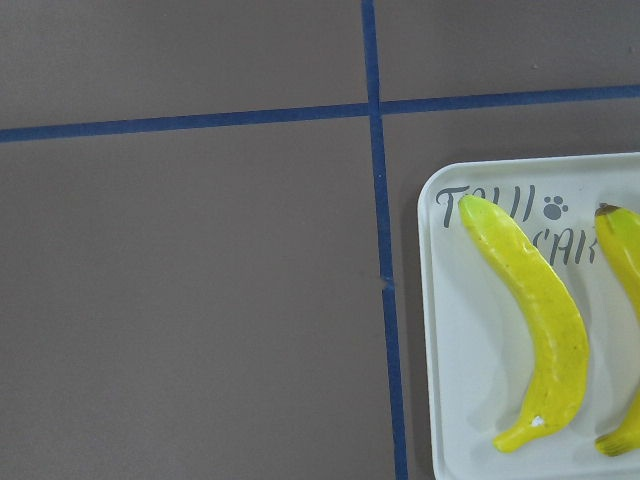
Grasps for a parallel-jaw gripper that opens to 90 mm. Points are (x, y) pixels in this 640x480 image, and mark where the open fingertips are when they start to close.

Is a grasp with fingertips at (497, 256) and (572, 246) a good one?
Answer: No

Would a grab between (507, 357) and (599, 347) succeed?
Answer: Yes

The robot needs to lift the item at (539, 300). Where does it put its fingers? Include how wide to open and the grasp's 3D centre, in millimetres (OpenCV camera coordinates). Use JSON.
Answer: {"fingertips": [[505, 320], [580, 306]], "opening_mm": 60, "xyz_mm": [174, 56, 364]}

